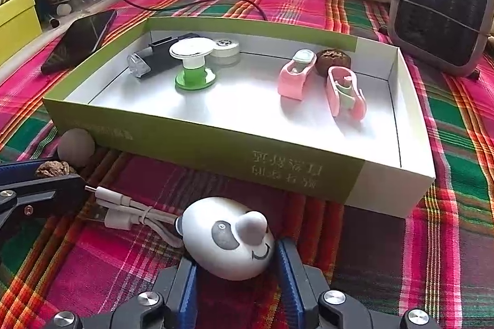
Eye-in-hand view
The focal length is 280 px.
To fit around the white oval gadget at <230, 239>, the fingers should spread 0.04 meters.
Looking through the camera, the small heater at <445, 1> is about 0.19 meters away.
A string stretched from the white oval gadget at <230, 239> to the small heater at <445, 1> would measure 0.30 meters.
